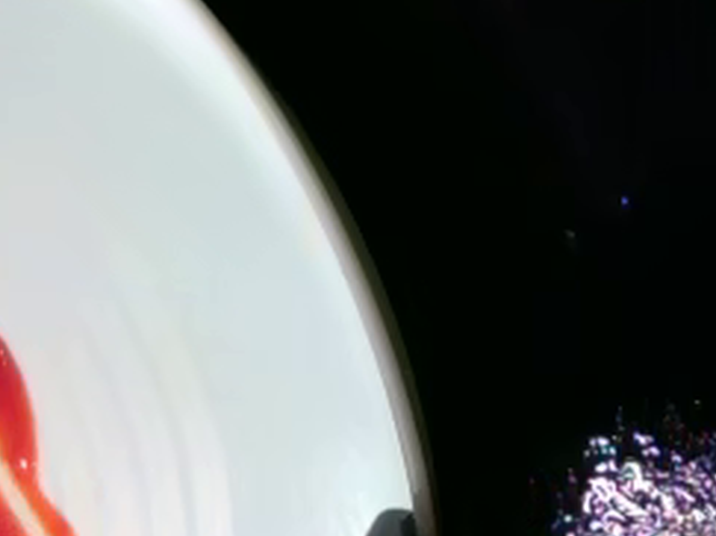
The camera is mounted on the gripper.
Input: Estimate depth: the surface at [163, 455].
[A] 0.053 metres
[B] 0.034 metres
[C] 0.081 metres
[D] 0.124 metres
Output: D
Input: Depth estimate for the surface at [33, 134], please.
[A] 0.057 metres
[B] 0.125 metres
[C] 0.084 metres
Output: B
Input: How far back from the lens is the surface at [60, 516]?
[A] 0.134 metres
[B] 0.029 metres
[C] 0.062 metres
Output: A
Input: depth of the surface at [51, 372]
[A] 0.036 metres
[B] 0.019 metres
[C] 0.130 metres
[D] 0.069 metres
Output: C
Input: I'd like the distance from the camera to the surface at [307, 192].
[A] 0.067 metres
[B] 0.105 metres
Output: B
